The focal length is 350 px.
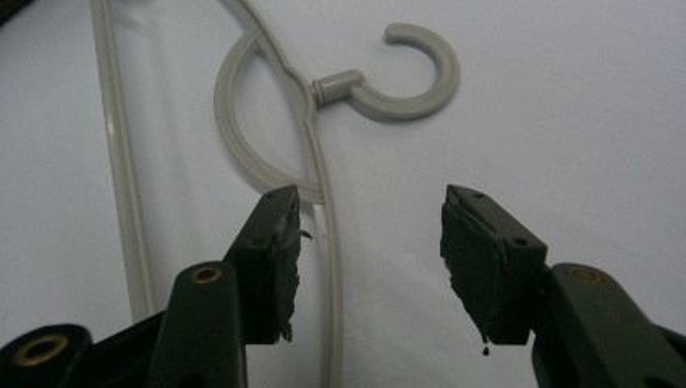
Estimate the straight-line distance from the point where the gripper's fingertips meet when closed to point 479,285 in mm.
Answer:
41

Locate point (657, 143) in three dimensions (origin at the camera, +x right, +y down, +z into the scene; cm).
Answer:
(15.7, -2.5, 17.4)

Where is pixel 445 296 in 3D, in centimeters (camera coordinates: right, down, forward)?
(4.6, 4.6, 15.8)

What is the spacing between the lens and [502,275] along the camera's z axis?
0.073m

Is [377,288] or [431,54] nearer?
[377,288]

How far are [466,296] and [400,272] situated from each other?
76mm

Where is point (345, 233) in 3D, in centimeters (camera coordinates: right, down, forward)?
(0.1, 1.9, 17.1)

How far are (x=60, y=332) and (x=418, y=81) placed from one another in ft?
0.617

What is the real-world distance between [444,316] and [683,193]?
0.421 feet

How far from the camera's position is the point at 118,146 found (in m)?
0.199

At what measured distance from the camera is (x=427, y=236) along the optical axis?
16.7 centimetres

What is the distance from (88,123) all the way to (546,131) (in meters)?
0.258

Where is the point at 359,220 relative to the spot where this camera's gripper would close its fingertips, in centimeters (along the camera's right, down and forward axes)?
(0.0, 0.7, 6.0)

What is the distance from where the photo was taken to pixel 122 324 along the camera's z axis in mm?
166

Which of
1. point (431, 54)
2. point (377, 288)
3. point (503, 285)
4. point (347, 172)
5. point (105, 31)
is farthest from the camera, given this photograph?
point (105, 31)

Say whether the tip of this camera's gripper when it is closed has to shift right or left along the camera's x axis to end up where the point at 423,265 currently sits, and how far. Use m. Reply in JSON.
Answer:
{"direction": "right", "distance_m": 0.029}

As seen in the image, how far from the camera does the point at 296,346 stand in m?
0.155

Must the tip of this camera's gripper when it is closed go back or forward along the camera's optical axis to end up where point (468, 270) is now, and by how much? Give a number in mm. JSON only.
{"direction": "back", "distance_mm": 25}

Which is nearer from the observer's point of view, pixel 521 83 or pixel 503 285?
pixel 503 285

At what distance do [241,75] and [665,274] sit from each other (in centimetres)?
23.5

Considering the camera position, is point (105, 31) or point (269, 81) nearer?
point (269, 81)

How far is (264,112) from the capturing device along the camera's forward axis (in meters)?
0.199

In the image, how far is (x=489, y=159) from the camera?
0.178 meters

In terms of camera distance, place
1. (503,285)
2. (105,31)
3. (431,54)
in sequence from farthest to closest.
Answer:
(105,31)
(431,54)
(503,285)

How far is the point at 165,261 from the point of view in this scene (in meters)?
0.174

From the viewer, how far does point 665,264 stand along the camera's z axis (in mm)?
155

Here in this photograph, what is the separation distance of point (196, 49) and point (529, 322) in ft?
0.749
